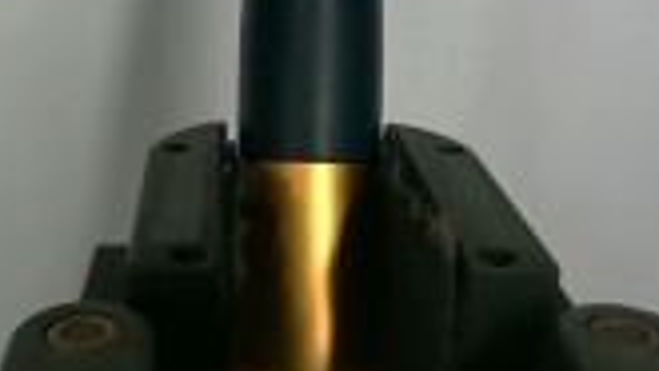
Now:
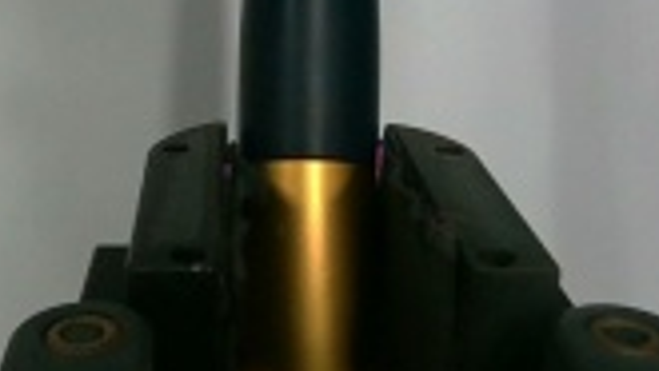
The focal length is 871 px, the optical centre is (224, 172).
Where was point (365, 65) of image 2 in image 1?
on the gripper
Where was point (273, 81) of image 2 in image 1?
on the gripper
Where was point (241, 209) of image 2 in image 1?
on the gripper
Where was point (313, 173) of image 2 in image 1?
moved
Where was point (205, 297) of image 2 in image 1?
on the gripper
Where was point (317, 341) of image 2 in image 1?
moved
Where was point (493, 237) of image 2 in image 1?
on the gripper
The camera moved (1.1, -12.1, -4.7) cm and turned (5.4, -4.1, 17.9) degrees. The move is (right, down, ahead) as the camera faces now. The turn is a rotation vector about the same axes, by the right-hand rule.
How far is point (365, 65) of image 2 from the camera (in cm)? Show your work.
Same point in image 1: it moves with the camera, so can't triangulate
Depth by eye ≈ 8.8 cm
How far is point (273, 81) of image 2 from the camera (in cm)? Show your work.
Same point in image 1: it moves with the camera, so can't triangulate
Depth by eye ≈ 8.6 cm
